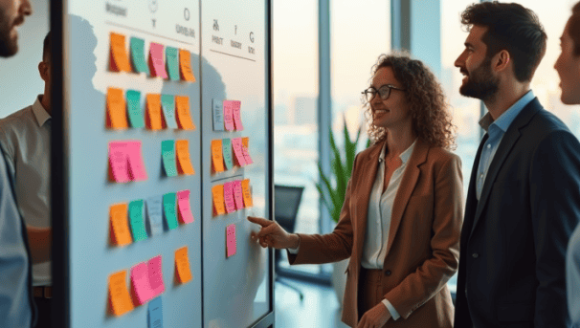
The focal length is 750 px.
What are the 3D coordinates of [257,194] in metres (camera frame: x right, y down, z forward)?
(-0.11, 0.11, 2.59)

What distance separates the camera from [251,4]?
244 centimetres

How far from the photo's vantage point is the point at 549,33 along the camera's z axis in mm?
5930

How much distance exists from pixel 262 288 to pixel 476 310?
778mm

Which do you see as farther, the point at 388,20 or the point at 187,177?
the point at 388,20

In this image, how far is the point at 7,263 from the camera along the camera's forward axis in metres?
1.38

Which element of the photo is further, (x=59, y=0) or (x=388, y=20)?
(x=388, y=20)

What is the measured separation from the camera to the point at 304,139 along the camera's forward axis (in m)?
7.74

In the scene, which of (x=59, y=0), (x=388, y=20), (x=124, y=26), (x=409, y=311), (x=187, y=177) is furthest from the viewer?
(x=388, y=20)

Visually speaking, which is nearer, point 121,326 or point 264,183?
point 121,326

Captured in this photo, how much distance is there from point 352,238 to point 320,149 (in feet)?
16.2

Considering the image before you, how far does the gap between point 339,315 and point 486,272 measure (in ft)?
13.4

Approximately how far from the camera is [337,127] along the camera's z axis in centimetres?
747

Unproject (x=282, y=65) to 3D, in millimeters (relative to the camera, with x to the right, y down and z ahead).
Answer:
(-77, -1029, 7819)

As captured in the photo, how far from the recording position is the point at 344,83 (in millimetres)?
7421

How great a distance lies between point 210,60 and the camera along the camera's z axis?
210cm

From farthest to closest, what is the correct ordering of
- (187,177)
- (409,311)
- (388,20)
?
(388,20)
(409,311)
(187,177)

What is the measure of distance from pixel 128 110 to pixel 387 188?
115 cm

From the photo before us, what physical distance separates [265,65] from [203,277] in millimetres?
890

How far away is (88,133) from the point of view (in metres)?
1.50

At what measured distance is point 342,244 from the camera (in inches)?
107

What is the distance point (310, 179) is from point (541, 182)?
5675 mm

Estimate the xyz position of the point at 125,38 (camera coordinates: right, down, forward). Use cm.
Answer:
(-36, -28, 163)
